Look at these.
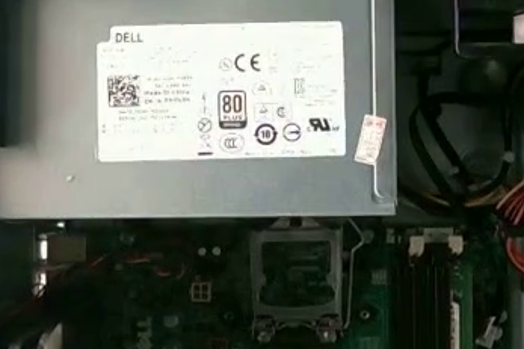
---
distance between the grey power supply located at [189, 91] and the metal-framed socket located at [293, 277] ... 165 mm
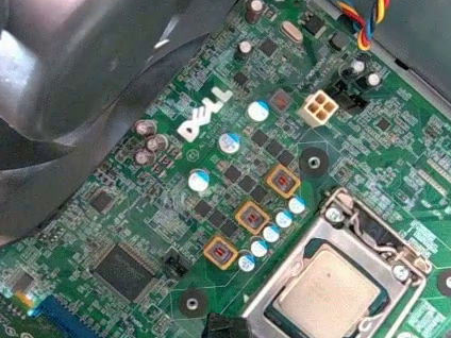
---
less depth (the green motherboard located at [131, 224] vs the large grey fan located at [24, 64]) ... The large grey fan
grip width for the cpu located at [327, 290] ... 30 mm
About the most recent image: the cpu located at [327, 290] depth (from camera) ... 164 mm
